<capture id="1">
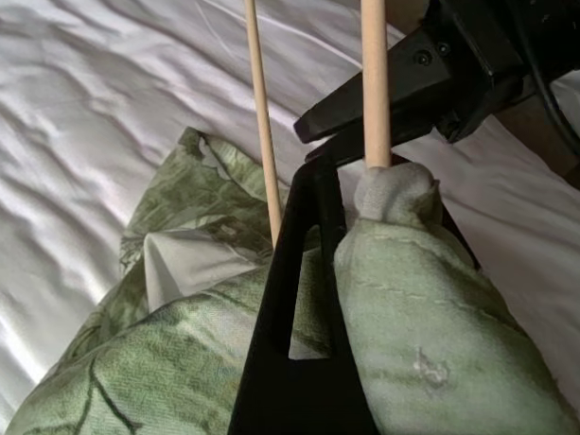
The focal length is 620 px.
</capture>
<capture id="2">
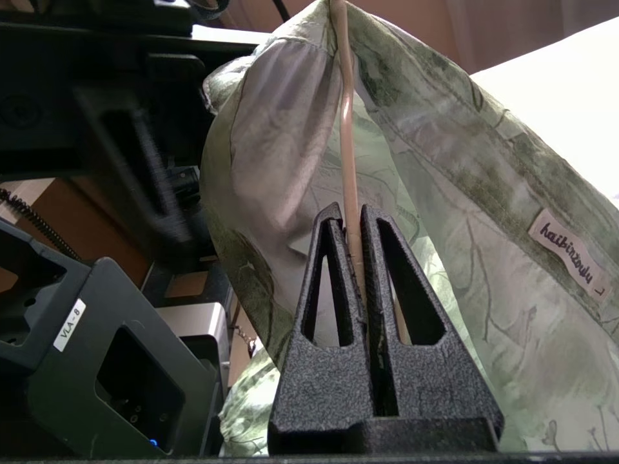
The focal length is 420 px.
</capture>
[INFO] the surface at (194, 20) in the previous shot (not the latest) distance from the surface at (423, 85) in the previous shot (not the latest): 44 centimetres
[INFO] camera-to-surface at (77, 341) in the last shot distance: 30 centimetres
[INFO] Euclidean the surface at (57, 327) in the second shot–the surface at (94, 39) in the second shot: 23 centimetres
